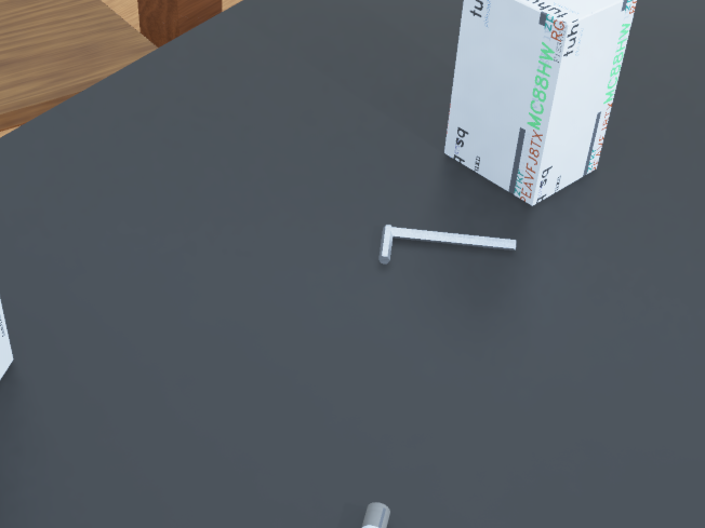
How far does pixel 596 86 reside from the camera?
2.096 feet

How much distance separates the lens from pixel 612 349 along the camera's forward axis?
562 millimetres

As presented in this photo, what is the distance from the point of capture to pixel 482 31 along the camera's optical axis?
63.1 cm

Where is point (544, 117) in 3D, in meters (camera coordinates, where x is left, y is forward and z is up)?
(-0.114, 0.622, 0.087)

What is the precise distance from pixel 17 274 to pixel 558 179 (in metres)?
0.332

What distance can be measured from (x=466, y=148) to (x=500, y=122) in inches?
1.53

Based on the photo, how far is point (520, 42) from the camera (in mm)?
612

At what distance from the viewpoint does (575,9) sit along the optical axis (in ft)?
1.954

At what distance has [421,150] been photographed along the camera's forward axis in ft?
2.308

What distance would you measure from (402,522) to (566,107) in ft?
0.927

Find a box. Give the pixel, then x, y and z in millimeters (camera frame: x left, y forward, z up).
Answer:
(536,72), at (-108, 612, 112)

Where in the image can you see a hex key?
(438, 238)

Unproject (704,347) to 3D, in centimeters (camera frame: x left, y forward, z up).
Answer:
(-19.1, 56.7, -4.5)

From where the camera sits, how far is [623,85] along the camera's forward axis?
787mm

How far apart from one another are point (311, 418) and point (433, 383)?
0.067 m

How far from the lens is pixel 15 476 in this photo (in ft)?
1.564
